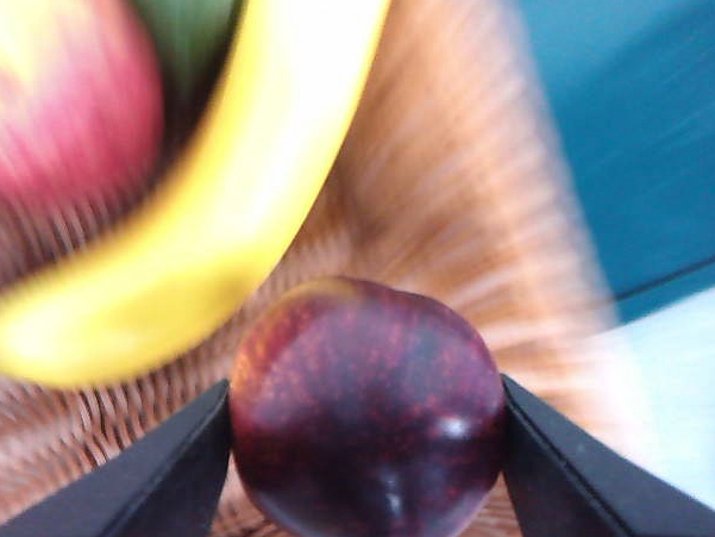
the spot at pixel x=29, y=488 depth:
18.3 cm
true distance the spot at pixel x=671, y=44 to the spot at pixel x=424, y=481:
26.5 cm
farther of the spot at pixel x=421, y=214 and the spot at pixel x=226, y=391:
the spot at pixel x=421, y=214
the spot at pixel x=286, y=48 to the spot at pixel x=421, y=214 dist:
7.6 cm
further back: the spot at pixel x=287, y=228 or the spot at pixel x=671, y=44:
the spot at pixel x=671, y=44
